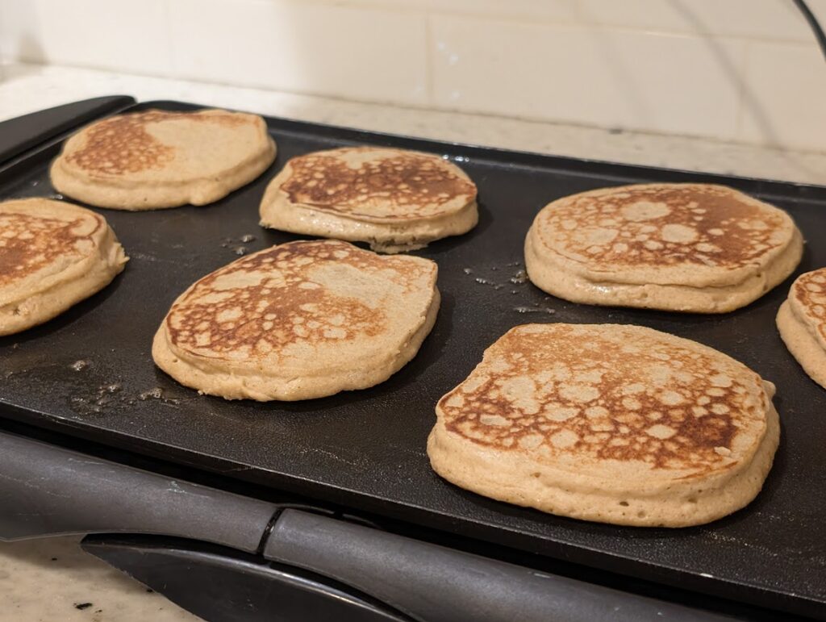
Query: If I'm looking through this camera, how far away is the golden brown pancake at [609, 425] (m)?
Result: 0.493 m
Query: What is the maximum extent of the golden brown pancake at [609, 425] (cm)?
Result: 11.0 cm
